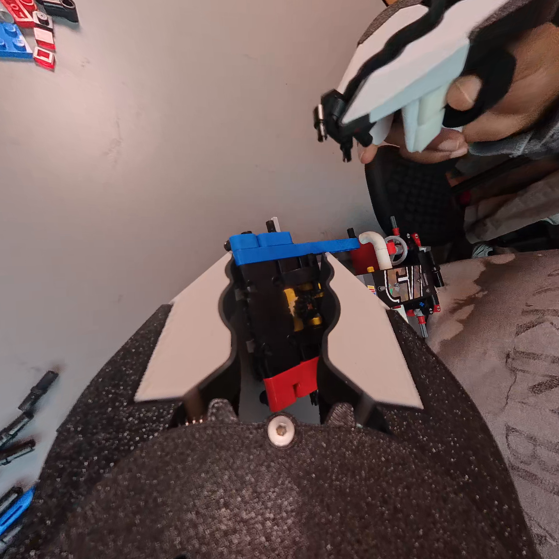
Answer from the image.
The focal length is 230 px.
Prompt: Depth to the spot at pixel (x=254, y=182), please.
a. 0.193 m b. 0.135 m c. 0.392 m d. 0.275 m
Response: a.

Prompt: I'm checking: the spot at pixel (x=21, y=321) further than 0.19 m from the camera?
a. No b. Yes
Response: a.

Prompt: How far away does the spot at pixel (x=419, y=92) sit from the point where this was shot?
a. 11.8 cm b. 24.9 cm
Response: a.

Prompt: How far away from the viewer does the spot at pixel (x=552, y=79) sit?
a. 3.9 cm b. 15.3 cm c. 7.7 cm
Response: b.

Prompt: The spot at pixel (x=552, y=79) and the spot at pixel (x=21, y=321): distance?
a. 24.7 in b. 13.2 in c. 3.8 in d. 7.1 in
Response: b.

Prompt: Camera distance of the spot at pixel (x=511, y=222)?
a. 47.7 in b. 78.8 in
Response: a.

